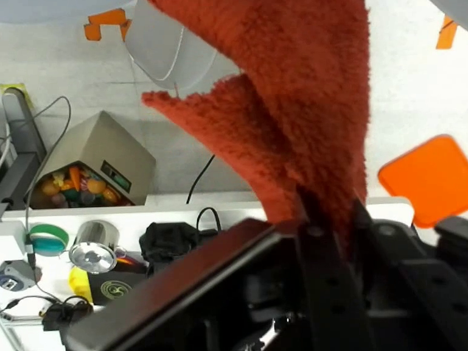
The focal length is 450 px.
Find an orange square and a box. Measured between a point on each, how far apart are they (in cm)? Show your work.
Orange square: at (434, 178), depth ≈ 157.6 cm
Box: at (121, 151), depth ≈ 147.4 cm
Gap in the image plane ≈ 108.0 cm
Depth gap = 157.6 - 147.4 = 10.2 cm
Distance = sqrt(gap in the image plane^2 + depth gap^2) = sqrt(108.0^2 + 10.2^2) = 108.5 cm
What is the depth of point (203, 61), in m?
0.454
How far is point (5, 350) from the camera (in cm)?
124.6
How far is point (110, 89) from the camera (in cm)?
145.6
